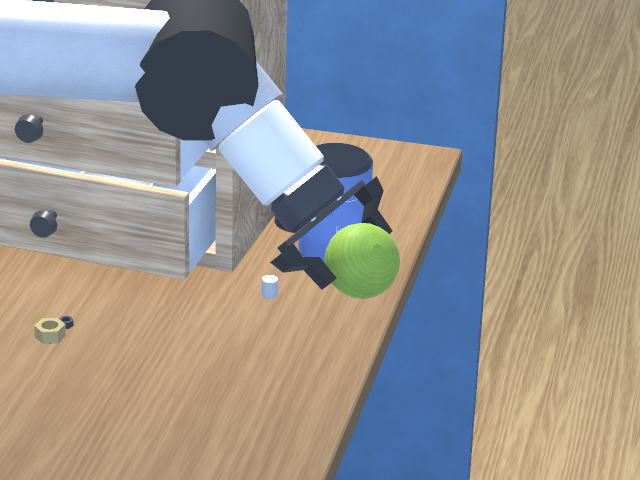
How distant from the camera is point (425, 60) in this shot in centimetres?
249.7

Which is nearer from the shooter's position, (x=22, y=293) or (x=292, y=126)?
(x=292, y=126)

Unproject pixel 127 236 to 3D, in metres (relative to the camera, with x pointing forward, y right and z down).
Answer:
(1.992, -0.192, -0.003)

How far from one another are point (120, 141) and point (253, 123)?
255mm

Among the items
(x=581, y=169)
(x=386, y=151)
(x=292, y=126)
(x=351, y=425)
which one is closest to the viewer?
(x=292, y=126)

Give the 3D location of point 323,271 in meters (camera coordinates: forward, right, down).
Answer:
(1.707, 0.003, 0.027)

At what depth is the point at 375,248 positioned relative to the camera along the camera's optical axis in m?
1.71

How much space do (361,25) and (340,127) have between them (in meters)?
0.15

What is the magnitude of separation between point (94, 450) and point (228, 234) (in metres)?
0.34

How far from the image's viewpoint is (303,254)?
2075 millimetres

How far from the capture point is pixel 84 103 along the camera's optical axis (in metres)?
1.91

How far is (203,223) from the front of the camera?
202.6 cm

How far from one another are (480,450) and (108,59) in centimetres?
141.6

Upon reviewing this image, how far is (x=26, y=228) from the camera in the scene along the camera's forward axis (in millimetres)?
2027

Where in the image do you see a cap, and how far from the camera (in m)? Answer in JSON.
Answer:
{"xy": [269, 286], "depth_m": 1.998}

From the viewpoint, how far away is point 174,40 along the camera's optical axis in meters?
1.66

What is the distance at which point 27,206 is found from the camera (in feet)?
6.61

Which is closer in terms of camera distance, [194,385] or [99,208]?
[194,385]
